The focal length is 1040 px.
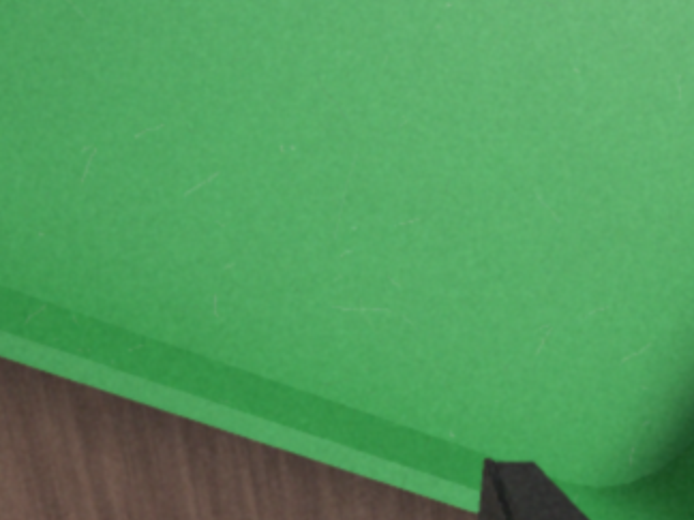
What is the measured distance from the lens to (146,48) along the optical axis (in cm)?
22.9

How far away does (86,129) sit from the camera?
23.2 centimetres

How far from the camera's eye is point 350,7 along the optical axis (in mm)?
237

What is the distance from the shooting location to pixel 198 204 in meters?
0.245

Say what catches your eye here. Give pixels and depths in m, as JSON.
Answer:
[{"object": "tray", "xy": [393, 43], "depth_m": 0.242}]

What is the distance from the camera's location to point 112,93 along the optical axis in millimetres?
230

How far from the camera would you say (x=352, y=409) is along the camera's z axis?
10.77 inches

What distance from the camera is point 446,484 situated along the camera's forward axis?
261 millimetres
